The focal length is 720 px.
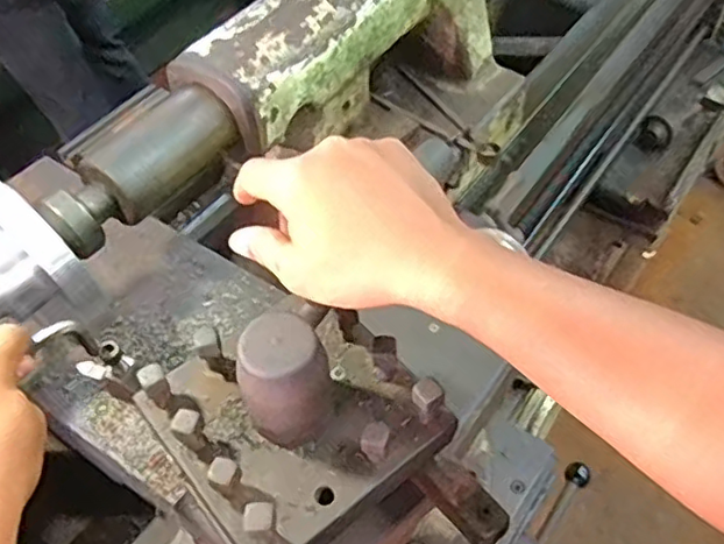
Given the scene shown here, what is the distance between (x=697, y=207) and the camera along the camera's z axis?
197.9 centimetres

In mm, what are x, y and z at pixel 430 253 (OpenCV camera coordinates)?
(35, -9, 359)

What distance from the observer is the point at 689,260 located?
1.956 meters

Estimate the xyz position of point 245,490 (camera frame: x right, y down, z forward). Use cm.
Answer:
(-6.3, 11.9, 39.0)

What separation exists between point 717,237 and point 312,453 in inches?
73.15

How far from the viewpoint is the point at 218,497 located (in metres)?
0.386

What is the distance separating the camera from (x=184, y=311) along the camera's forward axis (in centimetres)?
70.0

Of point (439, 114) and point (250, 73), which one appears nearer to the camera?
point (250, 73)

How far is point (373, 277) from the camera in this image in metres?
0.364

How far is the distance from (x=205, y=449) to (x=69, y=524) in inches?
30.31

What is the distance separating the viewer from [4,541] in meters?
0.336

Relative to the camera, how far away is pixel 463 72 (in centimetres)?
92.5

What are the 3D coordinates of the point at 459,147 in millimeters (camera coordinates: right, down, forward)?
(118, -148, 855)

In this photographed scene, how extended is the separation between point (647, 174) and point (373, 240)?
1.276 metres

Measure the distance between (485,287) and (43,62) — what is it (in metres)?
1.599

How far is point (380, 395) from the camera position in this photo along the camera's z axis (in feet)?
1.400

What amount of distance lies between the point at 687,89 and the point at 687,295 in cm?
60.0

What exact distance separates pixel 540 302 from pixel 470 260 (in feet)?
0.133

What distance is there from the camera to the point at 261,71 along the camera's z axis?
2.160 feet
